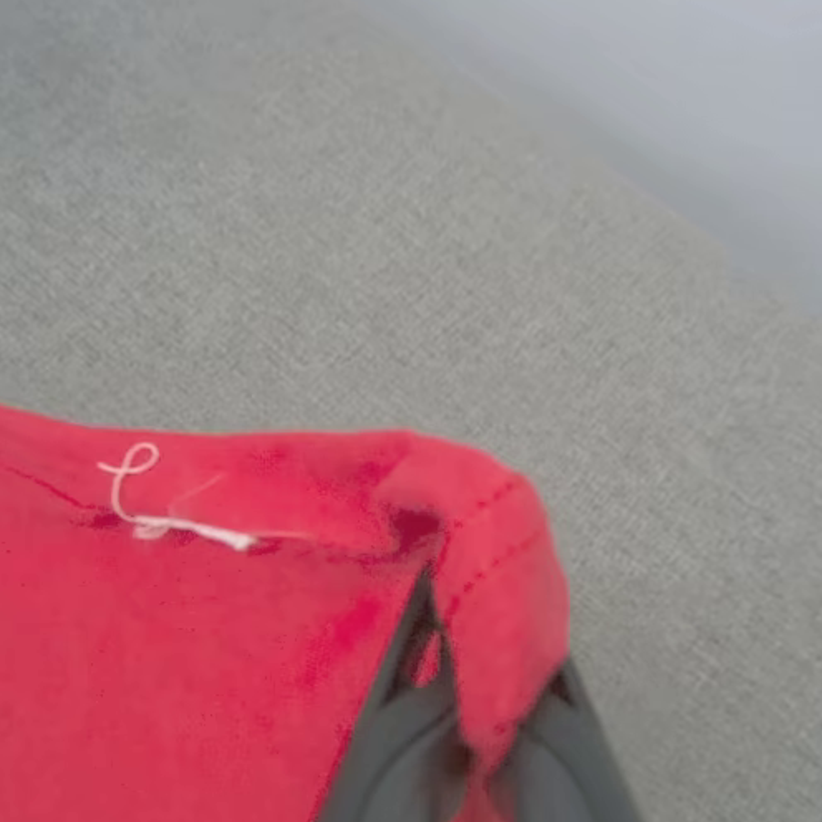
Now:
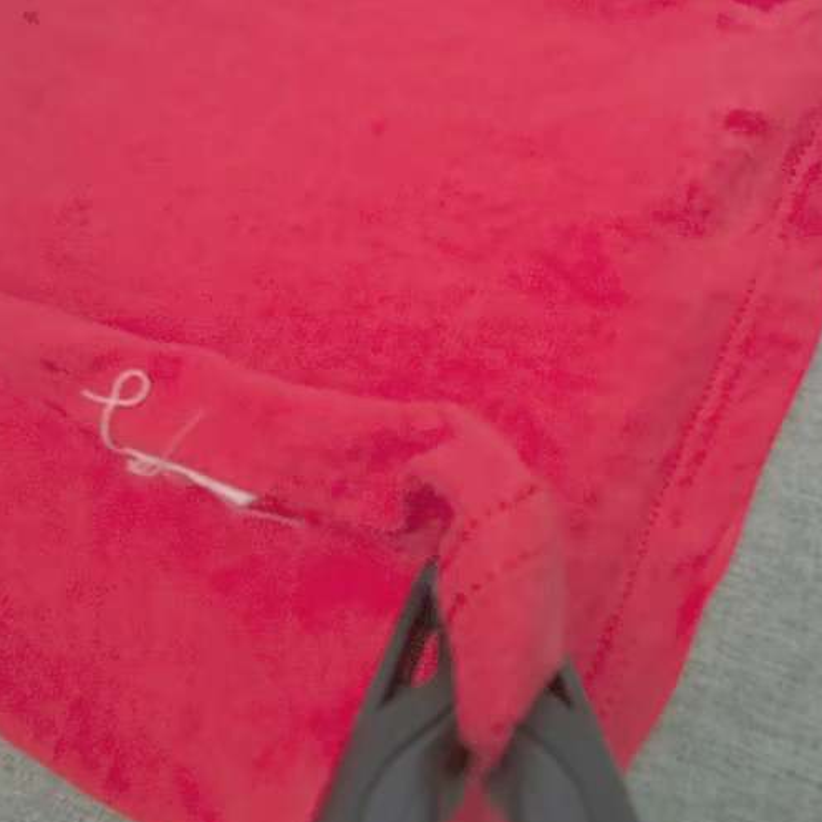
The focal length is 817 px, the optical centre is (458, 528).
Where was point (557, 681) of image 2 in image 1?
on the gripper
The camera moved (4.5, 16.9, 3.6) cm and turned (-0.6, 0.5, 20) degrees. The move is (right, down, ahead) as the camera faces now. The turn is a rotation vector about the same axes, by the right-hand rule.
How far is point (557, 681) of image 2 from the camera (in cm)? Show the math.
Match in image 1: it moves with the camera, so can't triangulate
Estimated depth ≈ 8.4 cm
